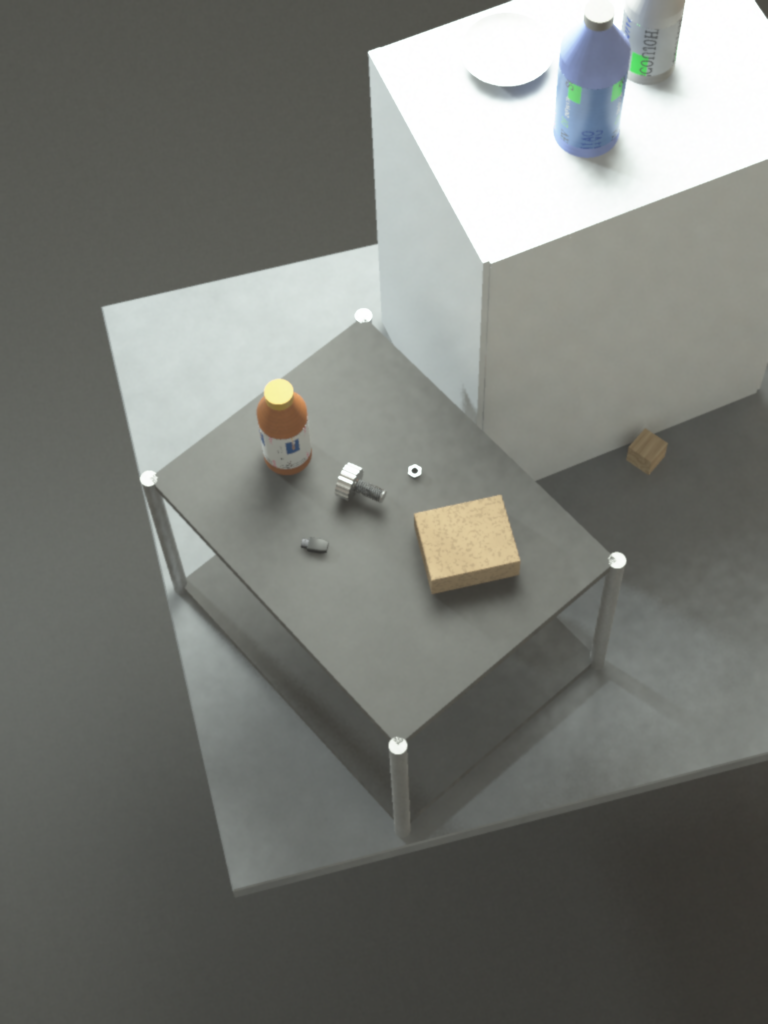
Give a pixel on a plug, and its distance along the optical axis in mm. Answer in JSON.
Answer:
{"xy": [315, 545], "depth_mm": 2045}

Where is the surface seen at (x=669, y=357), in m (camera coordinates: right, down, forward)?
(0.340, -0.184, 2.269)

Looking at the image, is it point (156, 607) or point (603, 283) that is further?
point (156, 607)

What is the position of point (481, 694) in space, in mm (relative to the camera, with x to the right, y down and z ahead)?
(116, 217, 2272)

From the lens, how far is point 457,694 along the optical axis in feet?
6.479

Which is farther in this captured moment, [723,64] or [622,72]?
[723,64]

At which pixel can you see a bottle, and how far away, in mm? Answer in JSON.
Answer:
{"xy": [591, 83], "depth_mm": 1863}

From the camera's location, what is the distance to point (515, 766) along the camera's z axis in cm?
224.8

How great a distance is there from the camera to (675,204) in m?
1.967

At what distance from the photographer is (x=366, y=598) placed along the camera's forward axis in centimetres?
202.5

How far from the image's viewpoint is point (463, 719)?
225.9 cm

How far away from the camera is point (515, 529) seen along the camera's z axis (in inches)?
80.97

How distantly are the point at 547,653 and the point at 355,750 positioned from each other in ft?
0.852

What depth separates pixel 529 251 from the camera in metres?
1.928

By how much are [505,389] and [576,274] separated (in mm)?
203

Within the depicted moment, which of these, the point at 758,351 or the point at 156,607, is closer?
the point at 758,351

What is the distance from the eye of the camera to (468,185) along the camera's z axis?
6.426ft

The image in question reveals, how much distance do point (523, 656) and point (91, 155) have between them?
1903 mm

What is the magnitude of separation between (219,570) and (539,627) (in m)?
0.504
